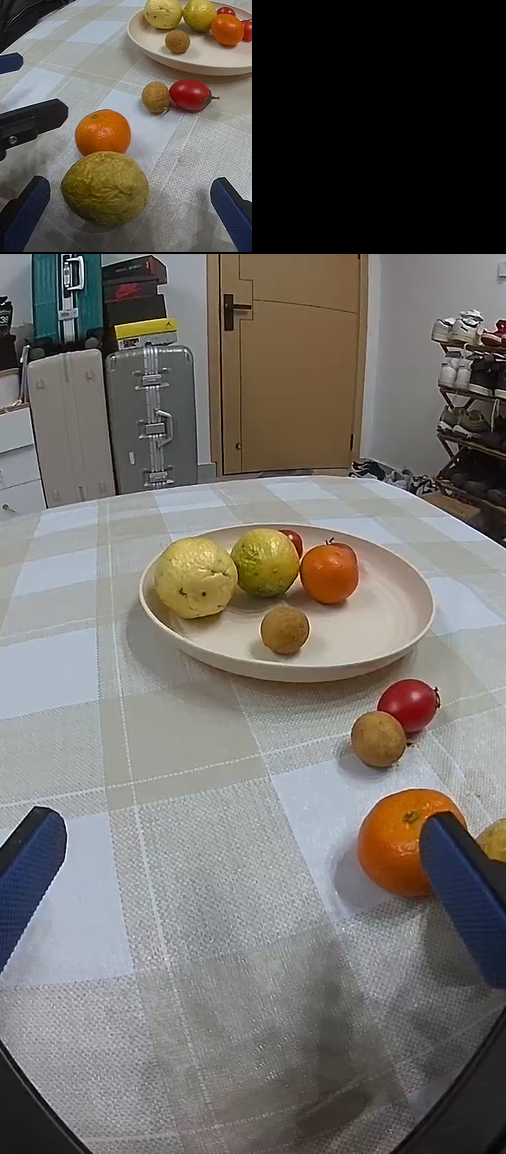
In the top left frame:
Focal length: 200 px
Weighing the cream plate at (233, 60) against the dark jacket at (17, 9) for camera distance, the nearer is the cream plate.
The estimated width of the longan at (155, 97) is 0.024 metres.
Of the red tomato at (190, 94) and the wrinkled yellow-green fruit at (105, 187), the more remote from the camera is the red tomato.
